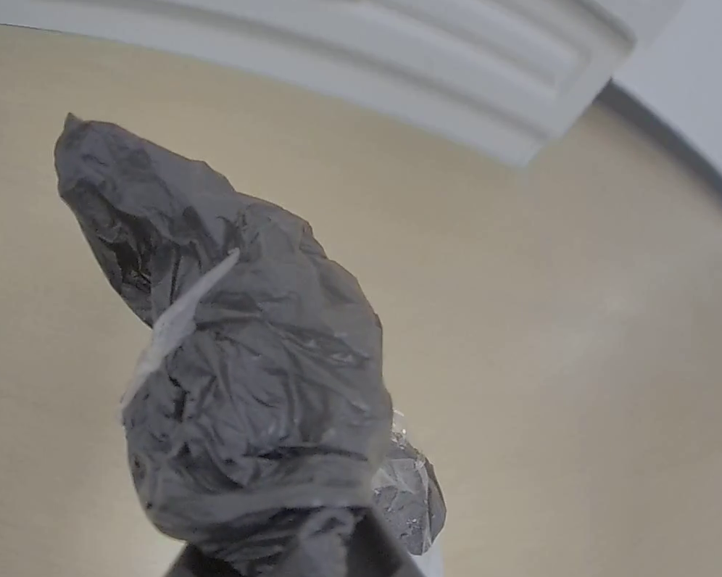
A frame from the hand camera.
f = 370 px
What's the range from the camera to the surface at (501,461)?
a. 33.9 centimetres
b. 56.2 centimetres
a.

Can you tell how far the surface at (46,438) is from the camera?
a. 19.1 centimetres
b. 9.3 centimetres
a.

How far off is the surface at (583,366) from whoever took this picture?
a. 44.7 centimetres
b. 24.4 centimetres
a.

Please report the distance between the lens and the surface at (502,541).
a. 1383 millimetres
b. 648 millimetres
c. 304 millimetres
c.

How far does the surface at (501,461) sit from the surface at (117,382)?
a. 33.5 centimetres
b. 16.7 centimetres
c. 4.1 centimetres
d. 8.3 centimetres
a.

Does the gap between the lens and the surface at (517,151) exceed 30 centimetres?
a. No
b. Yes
b.

